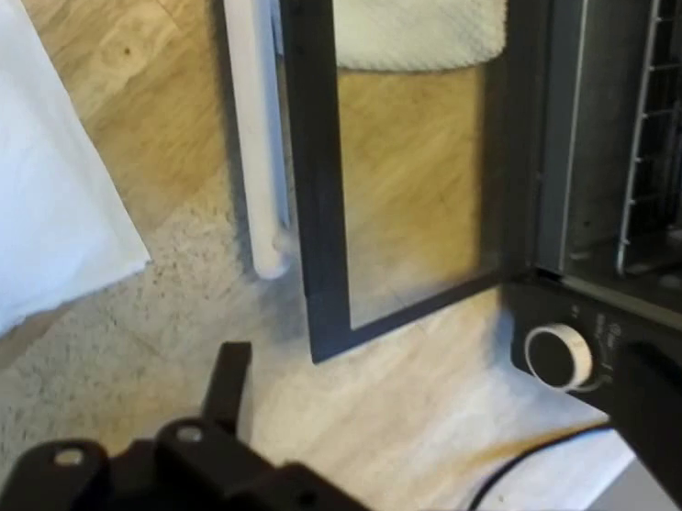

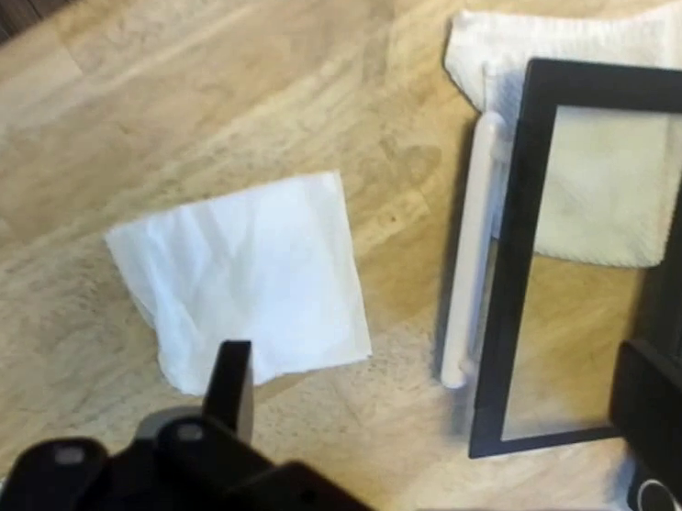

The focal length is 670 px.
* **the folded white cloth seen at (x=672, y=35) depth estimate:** 0.480 metres
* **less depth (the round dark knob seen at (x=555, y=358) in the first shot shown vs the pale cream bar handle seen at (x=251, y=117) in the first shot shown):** The pale cream bar handle
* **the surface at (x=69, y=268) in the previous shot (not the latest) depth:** 0.330 metres
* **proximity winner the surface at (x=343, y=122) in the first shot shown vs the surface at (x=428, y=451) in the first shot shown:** The surface at (x=343, y=122) in the first shot shown
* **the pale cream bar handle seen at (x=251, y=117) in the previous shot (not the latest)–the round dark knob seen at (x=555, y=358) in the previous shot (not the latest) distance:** 0.239 metres
